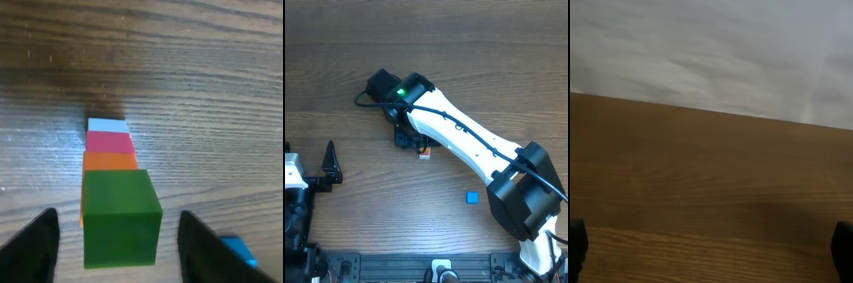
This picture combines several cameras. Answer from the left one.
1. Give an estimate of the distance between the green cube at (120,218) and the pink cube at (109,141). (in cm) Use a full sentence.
The distance separating the green cube at (120,218) and the pink cube at (109,141) is roughly 6.4 cm.
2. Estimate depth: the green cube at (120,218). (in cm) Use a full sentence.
The photo places the green cube at (120,218) at a depth of 8.2 cm.
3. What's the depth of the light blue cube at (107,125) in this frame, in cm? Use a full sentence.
Along the camera's viewing axis, the light blue cube at (107,125) is 16.4 cm out.
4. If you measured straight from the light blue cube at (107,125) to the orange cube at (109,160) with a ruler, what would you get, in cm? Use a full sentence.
Taking depth into account, the light blue cube at (107,125) and the orange cube at (109,160) are 5.0 cm apart.
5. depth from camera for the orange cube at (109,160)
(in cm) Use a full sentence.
Seen from the camera, the orange cube at (109,160) lies at a depth of 11.9 cm.
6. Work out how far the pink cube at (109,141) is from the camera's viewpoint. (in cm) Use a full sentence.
The estimated depth of the pink cube at (109,141) from the camera is 14.0 cm.
